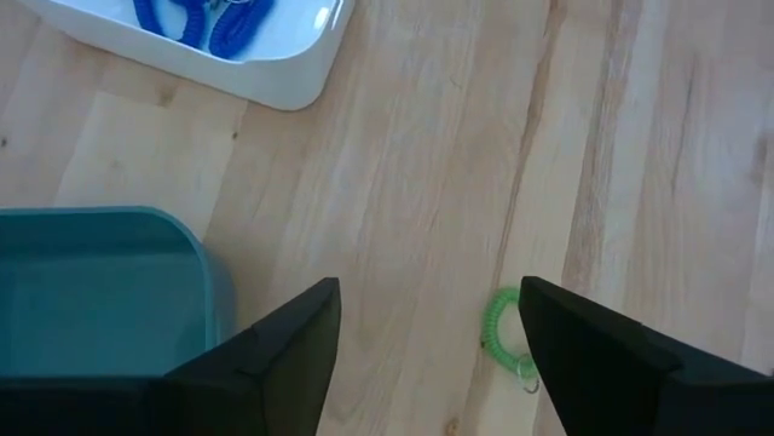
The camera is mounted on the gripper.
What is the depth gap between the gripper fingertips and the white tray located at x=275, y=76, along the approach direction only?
Roughly 11.8 centimeters
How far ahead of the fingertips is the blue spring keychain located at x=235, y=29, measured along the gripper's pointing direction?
Roughly 17.8 centimeters
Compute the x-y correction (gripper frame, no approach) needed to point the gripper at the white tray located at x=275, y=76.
7.0 centimeters left, 5.7 centimeters up
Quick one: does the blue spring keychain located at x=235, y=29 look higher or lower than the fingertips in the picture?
Higher
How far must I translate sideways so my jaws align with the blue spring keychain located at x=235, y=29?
11.0 centimeters left
